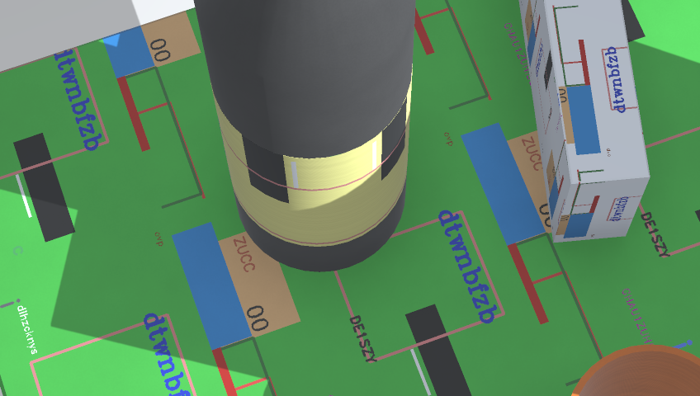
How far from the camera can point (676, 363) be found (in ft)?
2.488

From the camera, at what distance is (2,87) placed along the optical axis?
0.920 m

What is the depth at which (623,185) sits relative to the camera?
2.672 feet

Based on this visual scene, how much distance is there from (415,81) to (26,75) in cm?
20.7

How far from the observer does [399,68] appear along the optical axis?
0.701m

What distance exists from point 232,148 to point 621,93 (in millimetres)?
189

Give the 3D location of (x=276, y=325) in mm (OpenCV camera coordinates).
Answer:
(-37, 64, 872)

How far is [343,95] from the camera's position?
2.234 ft

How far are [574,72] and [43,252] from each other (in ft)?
0.934

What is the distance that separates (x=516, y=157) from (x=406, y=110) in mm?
154

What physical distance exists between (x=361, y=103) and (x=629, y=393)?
8.09 inches

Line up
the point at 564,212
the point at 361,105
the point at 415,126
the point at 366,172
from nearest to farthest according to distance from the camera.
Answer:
1. the point at 361,105
2. the point at 366,172
3. the point at 564,212
4. the point at 415,126

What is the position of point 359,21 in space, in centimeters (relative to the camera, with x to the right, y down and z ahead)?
(0.4, -6.6, 65.3)

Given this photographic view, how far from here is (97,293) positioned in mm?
879

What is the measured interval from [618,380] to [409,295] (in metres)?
0.137

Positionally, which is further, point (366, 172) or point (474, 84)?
point (474, 84)

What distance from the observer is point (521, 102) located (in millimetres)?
913

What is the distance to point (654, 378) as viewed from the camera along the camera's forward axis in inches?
30.68

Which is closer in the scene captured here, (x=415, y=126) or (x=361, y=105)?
(x=361, y=105)

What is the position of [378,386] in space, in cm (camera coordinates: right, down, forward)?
(1.4, 9.4, 86.0)

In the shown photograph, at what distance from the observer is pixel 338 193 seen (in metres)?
0.780

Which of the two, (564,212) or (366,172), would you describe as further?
(564,212)

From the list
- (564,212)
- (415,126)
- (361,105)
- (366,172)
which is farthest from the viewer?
(415,126)
